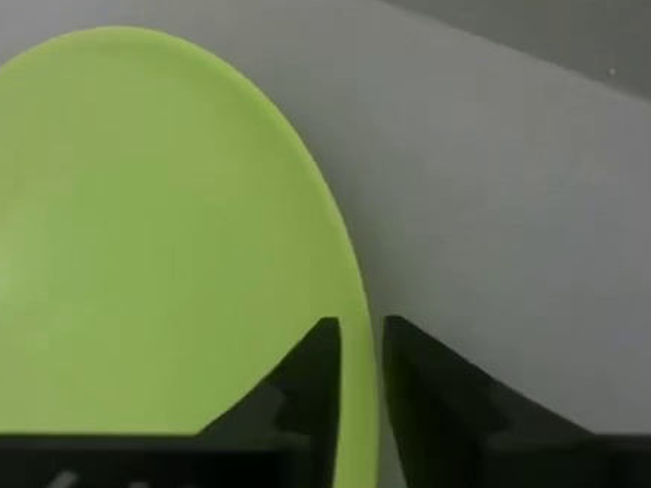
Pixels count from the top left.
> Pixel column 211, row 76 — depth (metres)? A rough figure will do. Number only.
0.14
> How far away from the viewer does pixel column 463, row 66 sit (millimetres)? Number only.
132
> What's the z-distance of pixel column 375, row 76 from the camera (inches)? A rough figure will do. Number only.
6
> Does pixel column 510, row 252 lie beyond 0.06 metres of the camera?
yes
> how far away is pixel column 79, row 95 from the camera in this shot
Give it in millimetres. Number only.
171
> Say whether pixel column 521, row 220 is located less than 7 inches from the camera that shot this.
yes
